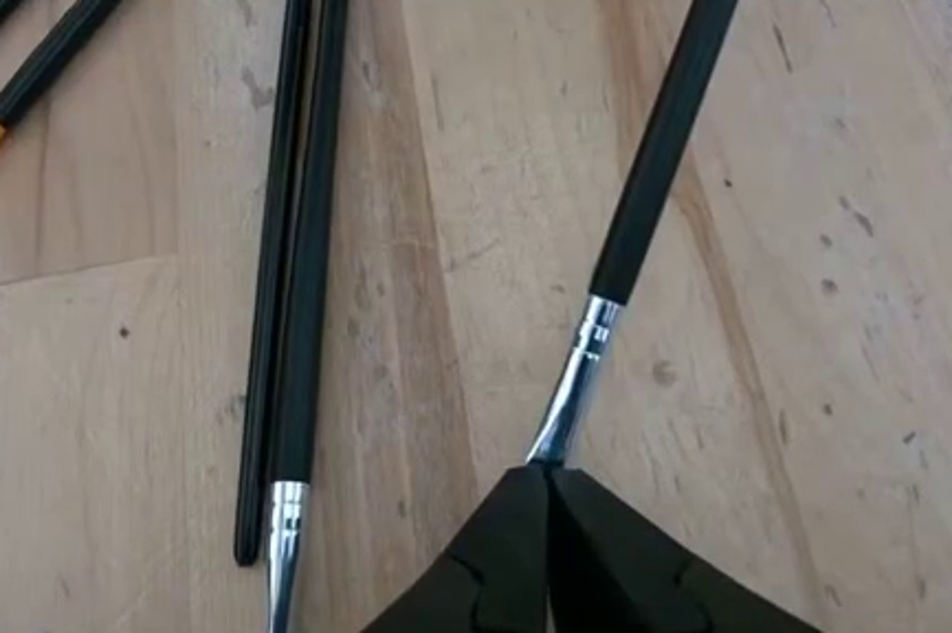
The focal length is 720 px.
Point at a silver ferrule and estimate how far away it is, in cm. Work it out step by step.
Position in the image: (563, 420)
Edge pixels: (545, 463), (608, 301)
Size in pixels = √((608 - 545)² + (463 - 301)²) = 174 px
Physical size ≈ 2.7 cm
Depth = focal length × physical size / size in pixels = 720 × 2.7 / 174 = 11.2 cm
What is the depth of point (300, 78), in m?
0.132
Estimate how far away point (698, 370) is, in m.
0.107
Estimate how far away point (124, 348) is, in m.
0.115
